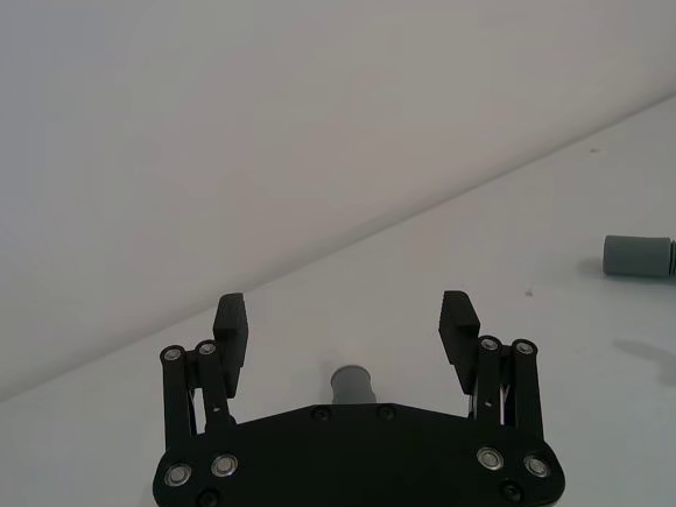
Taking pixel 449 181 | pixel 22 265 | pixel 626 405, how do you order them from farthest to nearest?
pixel 449 181
pixel 22 265
pixel 626 405

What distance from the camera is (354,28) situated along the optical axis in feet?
1.288

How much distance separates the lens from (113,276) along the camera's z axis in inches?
15.57

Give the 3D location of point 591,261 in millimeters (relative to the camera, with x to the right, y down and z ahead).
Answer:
(204, 7, 371)

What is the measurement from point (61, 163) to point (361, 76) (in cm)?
26.0

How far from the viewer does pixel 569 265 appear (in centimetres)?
37.1

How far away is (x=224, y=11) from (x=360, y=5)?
117mm

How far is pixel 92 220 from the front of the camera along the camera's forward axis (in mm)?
366

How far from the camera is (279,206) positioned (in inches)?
17.31

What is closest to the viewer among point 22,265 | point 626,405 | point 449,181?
point 626,405

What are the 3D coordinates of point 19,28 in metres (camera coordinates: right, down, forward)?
(-0.206, -0.146, 0.290)

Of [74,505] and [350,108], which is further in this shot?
[350,108]

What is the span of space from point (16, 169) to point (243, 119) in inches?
6.78

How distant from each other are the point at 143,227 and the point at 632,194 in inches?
18.40

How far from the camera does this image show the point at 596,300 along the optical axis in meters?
0.330

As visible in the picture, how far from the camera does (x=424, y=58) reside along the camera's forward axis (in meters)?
0.439

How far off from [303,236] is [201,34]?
20.6 cm

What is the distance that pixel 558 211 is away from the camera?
44.7 cm

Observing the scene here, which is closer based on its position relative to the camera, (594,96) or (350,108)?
(350,108)

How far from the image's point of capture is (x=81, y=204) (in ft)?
1.169

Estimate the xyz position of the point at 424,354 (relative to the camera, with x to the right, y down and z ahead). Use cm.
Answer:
(5.9, 6.9, 31.1)

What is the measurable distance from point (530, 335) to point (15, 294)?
15.56 inches

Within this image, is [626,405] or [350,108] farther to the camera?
[350,108]
